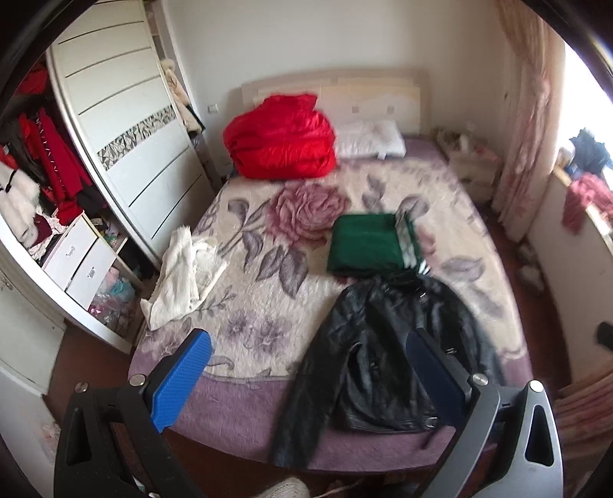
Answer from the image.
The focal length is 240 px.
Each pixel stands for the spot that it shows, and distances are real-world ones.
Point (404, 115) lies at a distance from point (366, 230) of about 1.18 m.
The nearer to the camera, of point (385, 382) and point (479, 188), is point (385, 382).
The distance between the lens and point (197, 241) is 1.00 m.
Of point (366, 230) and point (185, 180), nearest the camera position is point (366, 230).
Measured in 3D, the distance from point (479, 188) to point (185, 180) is 2.26 m.
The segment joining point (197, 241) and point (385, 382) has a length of 0.93 m.
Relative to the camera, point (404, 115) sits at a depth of 1.38 m.
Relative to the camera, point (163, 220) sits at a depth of 1.41 m.
